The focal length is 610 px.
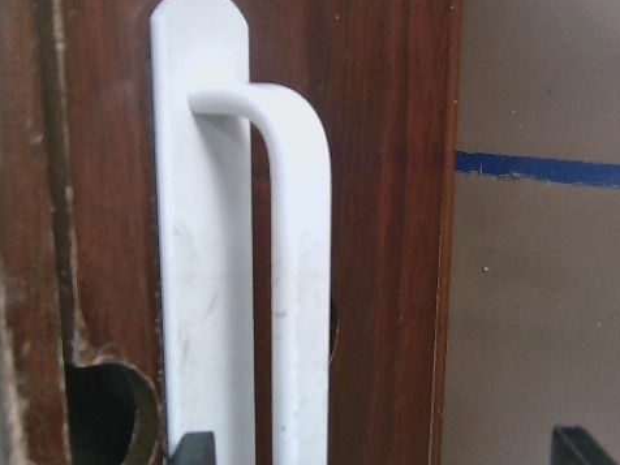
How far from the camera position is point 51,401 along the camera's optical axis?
0.13 meters

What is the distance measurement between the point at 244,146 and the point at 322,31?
53mm

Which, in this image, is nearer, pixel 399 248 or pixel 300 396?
pixel 300 396

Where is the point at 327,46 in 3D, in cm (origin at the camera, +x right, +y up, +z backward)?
(0.5, 5.8, -18.6)

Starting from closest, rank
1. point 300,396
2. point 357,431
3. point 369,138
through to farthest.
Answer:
1. point 300,396
2. point 369,138
3. point 357,431

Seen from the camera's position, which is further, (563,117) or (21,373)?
(563,117)

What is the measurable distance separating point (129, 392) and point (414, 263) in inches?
5.68

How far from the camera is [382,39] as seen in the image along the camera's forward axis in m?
0.21

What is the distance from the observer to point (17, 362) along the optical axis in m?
0.12

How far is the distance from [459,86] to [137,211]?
18.2 centimetres

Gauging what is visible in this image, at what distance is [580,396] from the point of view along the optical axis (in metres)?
0.26

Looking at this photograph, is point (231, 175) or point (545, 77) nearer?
point (231, 175)

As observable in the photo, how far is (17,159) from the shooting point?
0.384 ft

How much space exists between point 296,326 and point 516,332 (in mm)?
172

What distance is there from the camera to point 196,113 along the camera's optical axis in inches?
5.51

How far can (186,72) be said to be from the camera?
13.7 cm

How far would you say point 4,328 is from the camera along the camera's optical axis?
12.0cm

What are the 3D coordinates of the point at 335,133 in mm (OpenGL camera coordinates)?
(8, 32, -197)

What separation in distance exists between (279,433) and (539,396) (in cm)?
17.3

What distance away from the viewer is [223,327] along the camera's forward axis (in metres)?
0.16

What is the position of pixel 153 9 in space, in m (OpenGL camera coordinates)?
(-0.034, 0.049, -0.133)

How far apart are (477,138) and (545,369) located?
10.7 cm

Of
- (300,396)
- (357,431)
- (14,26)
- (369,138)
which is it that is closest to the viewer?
(14,26)
